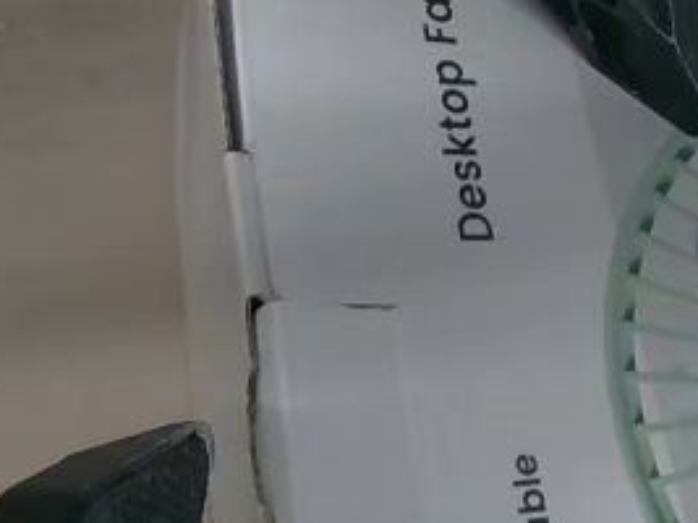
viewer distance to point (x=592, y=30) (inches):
5
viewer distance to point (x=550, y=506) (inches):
5
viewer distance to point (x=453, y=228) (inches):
5
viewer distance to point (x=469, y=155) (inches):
5
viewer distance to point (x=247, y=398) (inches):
5
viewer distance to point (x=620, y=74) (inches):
6
